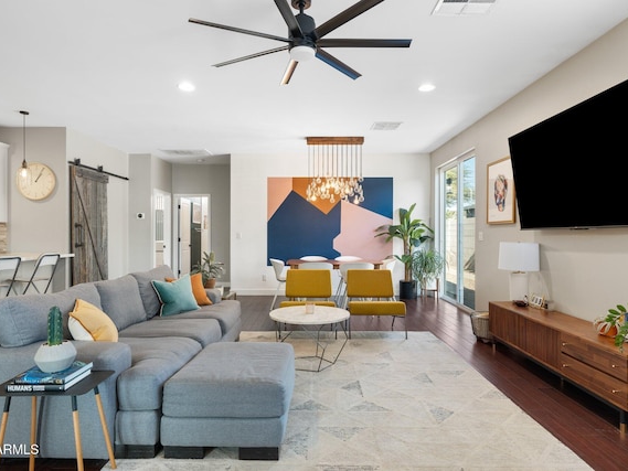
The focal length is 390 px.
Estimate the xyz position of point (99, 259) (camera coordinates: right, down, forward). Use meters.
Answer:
(-3.61, 0.41, 6.58)

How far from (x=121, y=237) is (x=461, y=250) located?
20.6ft

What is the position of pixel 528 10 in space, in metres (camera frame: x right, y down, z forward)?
(1.51, -1.59, 2.76)

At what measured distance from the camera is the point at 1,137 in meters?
5.68

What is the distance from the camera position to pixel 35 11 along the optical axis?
2767 millimetres

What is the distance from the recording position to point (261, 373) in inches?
87.0

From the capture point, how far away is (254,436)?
6.79 ft

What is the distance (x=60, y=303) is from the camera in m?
2.51

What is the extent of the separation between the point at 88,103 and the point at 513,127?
499 centimetres

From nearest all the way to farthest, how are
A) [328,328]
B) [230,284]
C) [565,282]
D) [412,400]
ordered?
[412,400] < [565,282] < [328,328] < [230,284]

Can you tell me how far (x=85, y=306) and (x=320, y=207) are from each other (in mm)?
5436

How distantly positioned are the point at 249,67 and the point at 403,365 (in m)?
3.14

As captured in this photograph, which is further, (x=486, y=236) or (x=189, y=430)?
(x=486, y=236)

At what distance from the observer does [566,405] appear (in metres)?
2.78

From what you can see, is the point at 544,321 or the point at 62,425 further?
the point at 544,321

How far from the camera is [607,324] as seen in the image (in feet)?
9.07

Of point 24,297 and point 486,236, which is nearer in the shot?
point 24,297

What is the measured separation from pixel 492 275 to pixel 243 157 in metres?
4.94

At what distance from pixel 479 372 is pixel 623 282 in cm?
131

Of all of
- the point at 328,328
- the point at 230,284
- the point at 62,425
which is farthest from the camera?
the point at 230,284

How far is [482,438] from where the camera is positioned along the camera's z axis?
2.30 m

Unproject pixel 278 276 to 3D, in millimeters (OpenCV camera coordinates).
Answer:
(-576, 665, 6373)

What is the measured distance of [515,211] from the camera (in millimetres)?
4459
